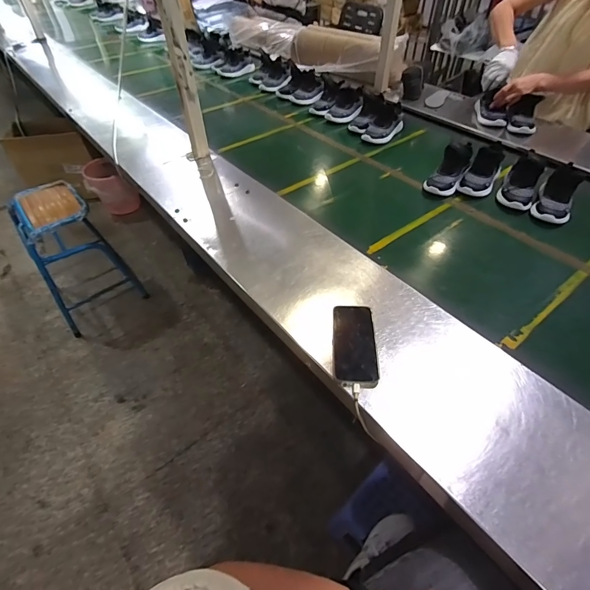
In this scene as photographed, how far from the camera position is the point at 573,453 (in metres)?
0.497

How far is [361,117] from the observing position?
119.5 centimetres

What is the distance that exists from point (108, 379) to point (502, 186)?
1456mm

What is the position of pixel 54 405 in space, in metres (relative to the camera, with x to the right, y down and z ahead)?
(-0.855, 0.394, 1.251)

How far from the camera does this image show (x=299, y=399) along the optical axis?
1.248 metres

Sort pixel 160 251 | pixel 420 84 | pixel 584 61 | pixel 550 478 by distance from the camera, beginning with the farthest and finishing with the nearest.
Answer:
1. pixel 160 251
2. pixel 420 84
3. pixel 584 61
4. pixel 550 478

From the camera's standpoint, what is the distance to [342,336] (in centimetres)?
63.2

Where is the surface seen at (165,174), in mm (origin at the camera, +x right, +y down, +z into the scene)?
(-377, -349, 1022)

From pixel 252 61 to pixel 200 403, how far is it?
1457 mm

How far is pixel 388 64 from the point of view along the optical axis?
1279 mm

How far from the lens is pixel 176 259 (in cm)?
178.4

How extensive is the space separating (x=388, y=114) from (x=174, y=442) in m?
1.303

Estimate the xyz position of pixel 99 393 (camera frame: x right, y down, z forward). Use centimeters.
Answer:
(-72.0, 36.3, 129.5)

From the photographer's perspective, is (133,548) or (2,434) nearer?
(133,548)

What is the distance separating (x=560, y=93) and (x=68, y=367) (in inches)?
76.76

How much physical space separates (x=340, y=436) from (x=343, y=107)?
3.774 ft

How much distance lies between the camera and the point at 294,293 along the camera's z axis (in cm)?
71.5

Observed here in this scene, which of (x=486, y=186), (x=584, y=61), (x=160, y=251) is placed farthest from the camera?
(x=160, y=251)

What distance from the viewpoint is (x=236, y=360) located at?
138.0 centimetres

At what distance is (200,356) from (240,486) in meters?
0.506

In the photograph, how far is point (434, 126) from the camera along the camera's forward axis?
123.4 centimetres

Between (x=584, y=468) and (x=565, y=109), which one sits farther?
(x=565, y=109)
